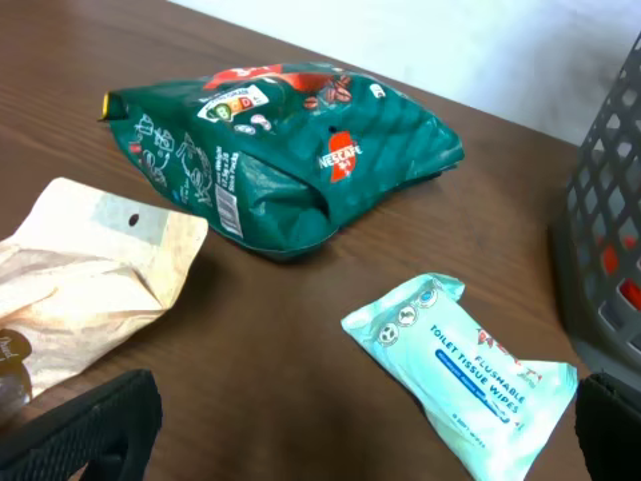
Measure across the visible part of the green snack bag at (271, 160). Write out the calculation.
True span ≈ 22.8 cm
Endpoints: (153, 183), (448, 128)
Apparent span = sqrt((448 - 153)^2 + (183 - 128)^2) = 300 px
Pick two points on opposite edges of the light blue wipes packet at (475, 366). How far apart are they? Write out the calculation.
True span ≈ 11.5 cm
Endpoints: (403, 283), (543, 444)
Apparent span = sqrt((543 - 403)^2 + (444 - 283)^2) = 213 px
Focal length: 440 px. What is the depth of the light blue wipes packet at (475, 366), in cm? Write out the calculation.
Distance from the camera = focal length * true span / apparent span = 440 * 11.5 / 213 = 23.8 cm
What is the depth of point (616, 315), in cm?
27.2
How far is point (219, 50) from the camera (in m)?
0.523
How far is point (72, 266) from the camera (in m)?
0.207
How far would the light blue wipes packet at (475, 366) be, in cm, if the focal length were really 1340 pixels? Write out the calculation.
Distance from the camera = focal length * true span / apparent span = 1340 * 11.5 / 213 = 72.3 cm
